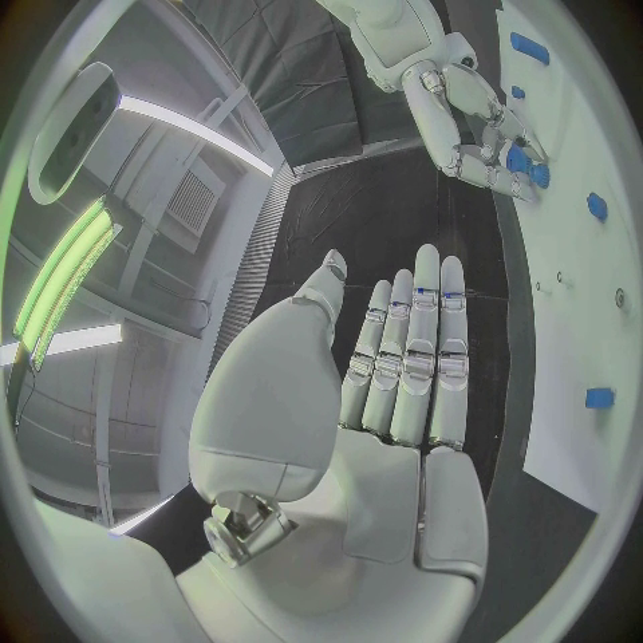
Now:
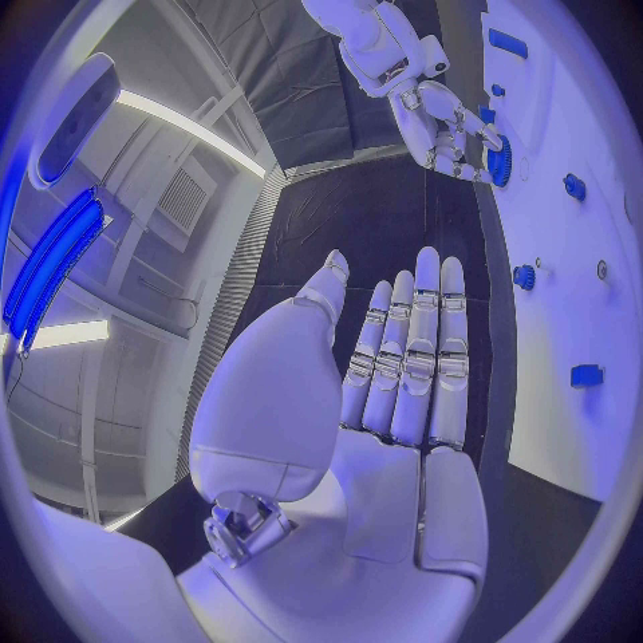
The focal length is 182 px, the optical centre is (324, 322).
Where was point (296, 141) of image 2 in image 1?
[304, 138]
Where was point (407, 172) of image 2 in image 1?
[418, 166]
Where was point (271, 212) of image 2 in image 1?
[280, 210]
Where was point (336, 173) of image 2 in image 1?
[346, 169]
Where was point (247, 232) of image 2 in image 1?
[257, 231]
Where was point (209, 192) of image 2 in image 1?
[218, 193]
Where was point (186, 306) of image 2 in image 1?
[199, 306]
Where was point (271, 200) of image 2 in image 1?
[280, 198]
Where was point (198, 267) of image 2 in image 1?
[210, 267]
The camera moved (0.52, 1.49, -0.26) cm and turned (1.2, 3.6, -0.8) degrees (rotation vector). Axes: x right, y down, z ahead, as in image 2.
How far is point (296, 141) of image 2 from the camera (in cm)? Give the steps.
Match in image 1: (304, 138)
Lens distortion: too large to triangulate
Depth ≈ 102.7 cm
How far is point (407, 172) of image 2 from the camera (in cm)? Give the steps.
Match in image 1: (418, 166)
Lens distortion: too large to triangulate
Depth ≈ 78.2 cm
